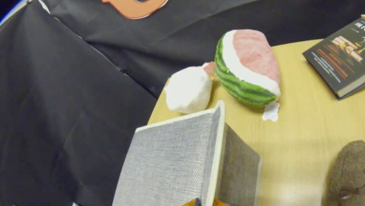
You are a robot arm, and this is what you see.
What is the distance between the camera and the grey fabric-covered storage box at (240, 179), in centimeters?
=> 18.7 centimeters
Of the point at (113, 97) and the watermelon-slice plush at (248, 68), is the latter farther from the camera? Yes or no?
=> no
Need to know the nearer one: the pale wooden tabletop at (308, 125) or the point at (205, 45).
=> the pale wooden tabletop at (308, 125)
